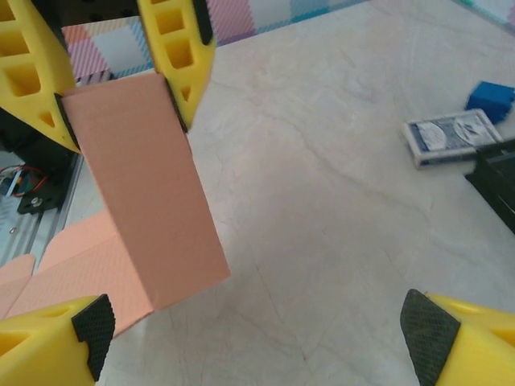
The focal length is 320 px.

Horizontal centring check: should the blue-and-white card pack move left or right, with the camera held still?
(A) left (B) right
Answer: A
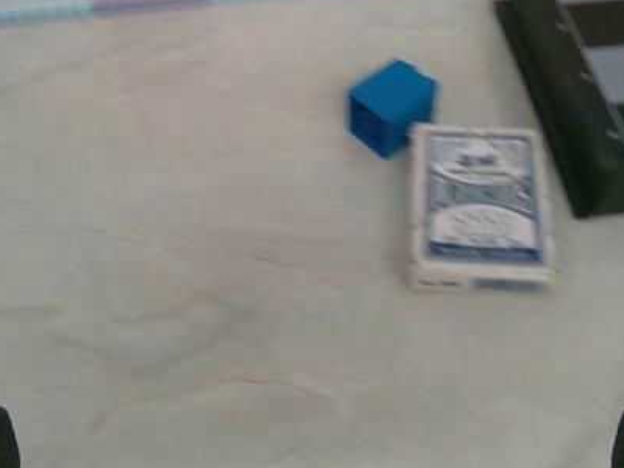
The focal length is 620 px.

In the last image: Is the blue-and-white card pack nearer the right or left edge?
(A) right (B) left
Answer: A
